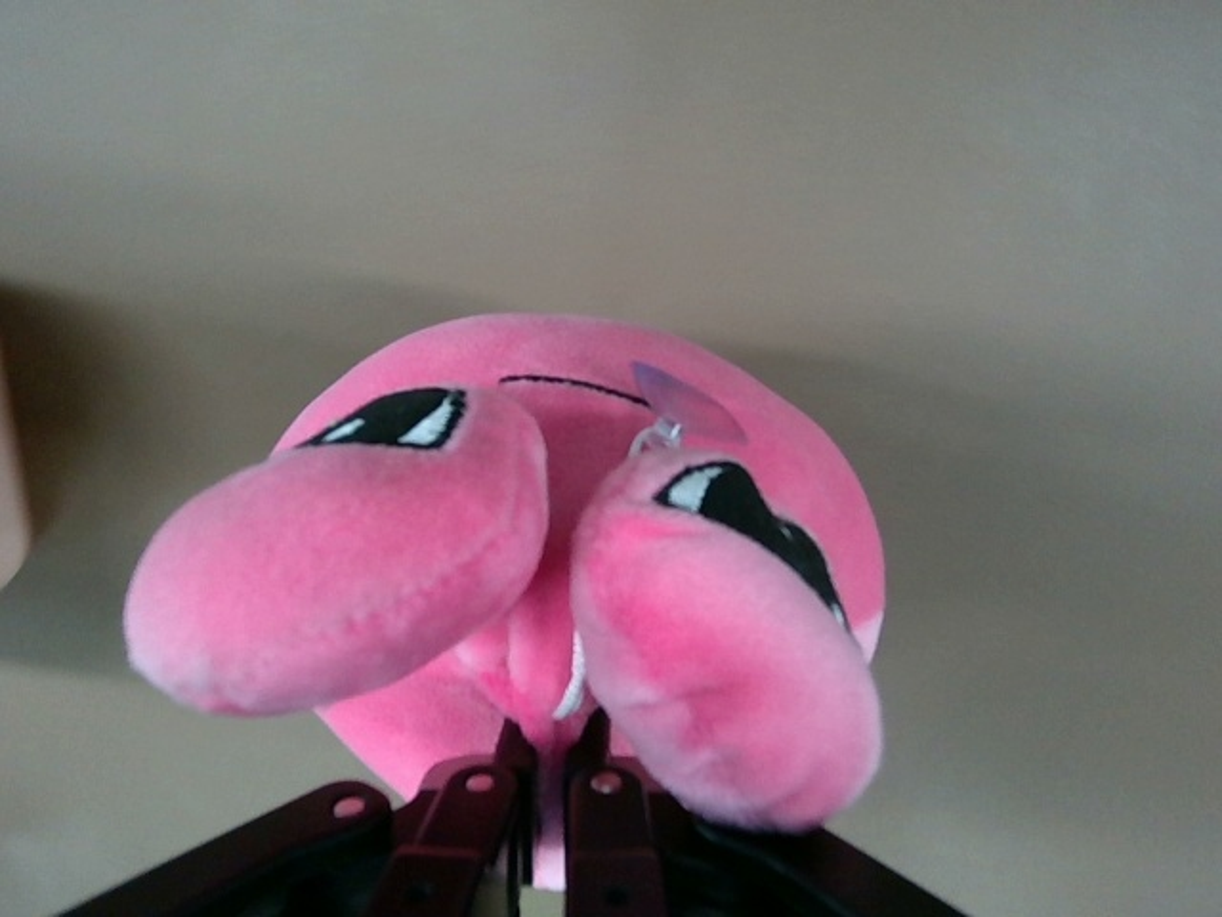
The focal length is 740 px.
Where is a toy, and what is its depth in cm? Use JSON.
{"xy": [537, 520], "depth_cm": 10.4}
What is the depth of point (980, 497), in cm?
39.3
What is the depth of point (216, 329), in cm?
38.2
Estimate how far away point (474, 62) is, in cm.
32.8
